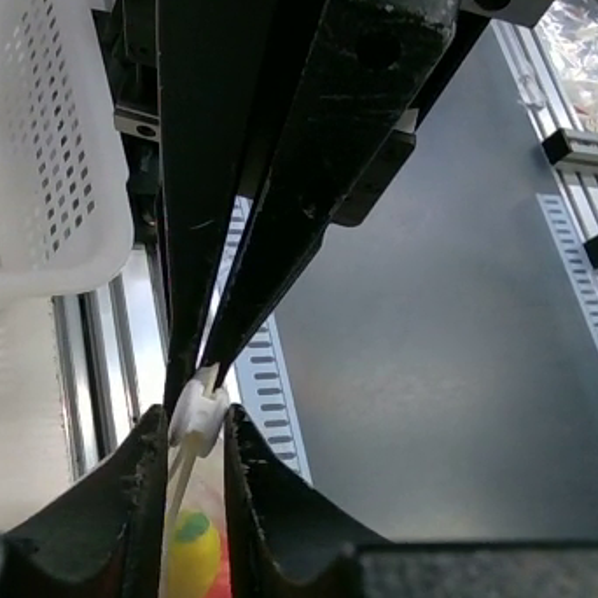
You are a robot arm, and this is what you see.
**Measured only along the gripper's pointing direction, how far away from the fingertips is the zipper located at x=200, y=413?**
about 0.6 cm

